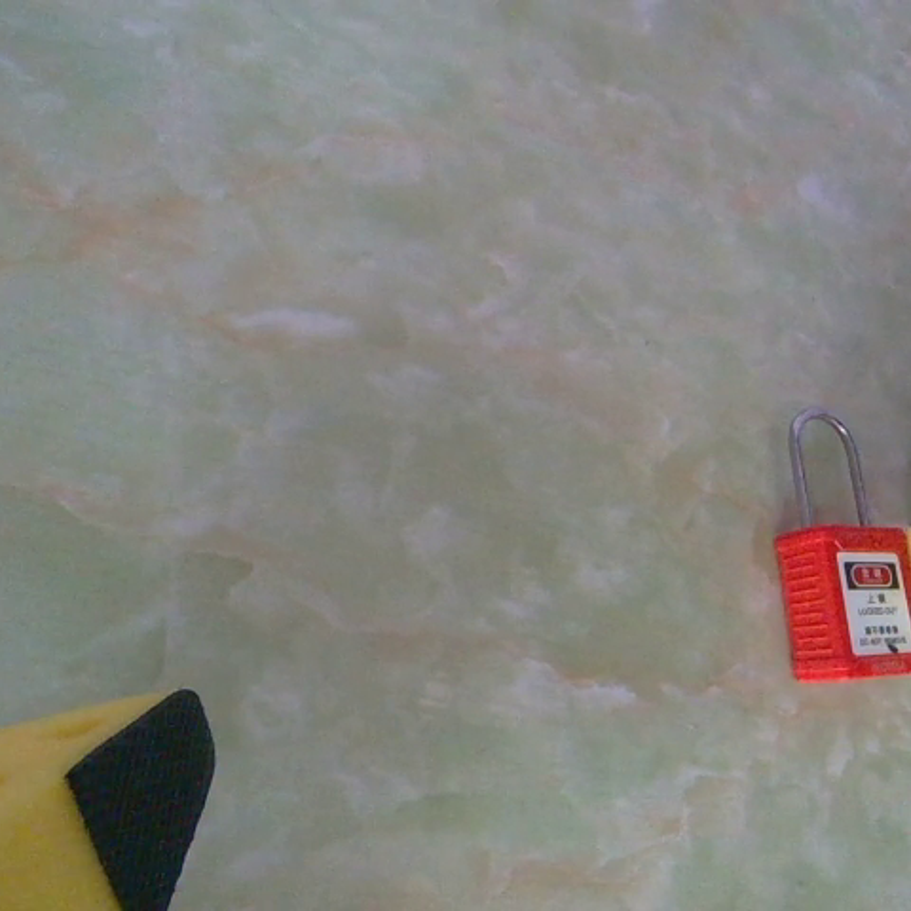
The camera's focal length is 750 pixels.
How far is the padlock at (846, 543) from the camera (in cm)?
24.2
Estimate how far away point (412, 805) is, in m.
0.167
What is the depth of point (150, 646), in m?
0.153
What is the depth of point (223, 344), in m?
0.177
